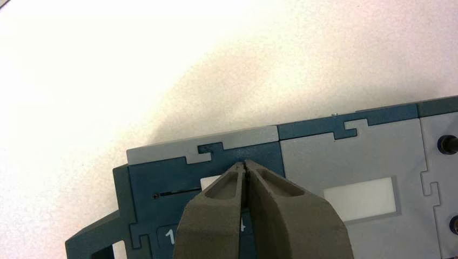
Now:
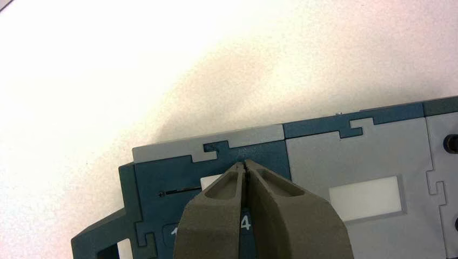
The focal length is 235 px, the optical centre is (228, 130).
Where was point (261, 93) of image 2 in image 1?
[257, 93]
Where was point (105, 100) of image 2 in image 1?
[100, 101]
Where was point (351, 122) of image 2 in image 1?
[346, 123]
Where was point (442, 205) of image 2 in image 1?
[436, 205]
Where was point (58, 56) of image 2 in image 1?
[53, 58]
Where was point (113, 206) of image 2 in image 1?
[109, 208]
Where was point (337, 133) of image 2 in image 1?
[331, 134]
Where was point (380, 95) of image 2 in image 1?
[376, 96]
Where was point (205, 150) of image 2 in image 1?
[199, 151]
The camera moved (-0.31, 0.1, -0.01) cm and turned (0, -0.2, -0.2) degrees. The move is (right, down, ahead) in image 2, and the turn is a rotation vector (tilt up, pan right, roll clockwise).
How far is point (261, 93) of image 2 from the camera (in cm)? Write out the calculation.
Match in image 1: (257, 93)
Lens distortion: small
Without the rotation = (257, 93) rotated by (0, 0.2, 0.2) degrees = (258, 93)
Disparity in x = 258 - 261 = -3 px, too small to triangulate
Depth ≈ 24.0 cm
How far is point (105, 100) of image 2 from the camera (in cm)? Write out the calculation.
Match in image 1: (100, 101)
Lens distortion: small
Without the rotation = (100, 101) rotated by (0, 0.2, 0.2) degrees = (101, 101)
Disparity in x = 101 - 105 = -4 px, too small to triangulate
Depth ≈ 23.3 cm
